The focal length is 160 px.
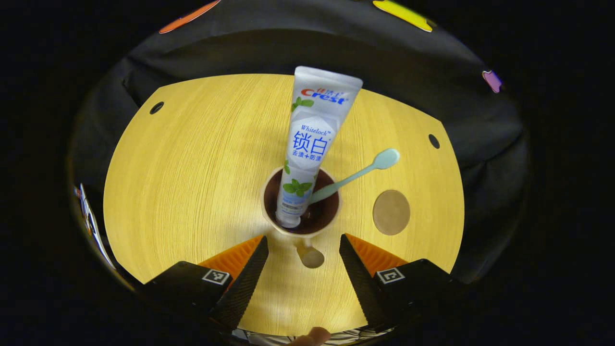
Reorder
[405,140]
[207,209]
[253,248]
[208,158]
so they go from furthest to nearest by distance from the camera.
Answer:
[405,140], [208,158], [207,209], [253,248]

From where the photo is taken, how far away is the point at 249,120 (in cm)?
27.2

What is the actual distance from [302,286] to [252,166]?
0.804 feet

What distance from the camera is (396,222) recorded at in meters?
0.247

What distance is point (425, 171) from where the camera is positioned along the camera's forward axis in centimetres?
30.2

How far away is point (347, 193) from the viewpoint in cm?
25.2

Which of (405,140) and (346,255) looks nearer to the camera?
(346,255)

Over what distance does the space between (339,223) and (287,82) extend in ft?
1.281

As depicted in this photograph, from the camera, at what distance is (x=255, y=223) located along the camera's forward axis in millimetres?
214

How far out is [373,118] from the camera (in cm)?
32.6

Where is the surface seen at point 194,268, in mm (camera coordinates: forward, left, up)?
(61, 70, -66)

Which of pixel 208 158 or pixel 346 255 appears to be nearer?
pixel 346 255

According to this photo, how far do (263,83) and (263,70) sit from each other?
6.2 centimetres

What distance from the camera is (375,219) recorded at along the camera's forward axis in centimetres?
24.2

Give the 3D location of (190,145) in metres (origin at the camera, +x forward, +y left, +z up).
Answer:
(0.235, 0.224, 0.070)

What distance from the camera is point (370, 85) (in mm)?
337

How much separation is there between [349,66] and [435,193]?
42.8cm

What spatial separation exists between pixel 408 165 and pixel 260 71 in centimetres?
47.2

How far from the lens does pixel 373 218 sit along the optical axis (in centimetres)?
24.4

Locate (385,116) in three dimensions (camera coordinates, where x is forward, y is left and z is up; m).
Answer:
(0.339, -0.212, 0.181)

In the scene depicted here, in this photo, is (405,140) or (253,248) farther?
(405,140)

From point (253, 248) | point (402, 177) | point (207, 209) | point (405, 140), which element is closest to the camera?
point (253, 248)

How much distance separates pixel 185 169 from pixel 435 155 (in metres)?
0.621
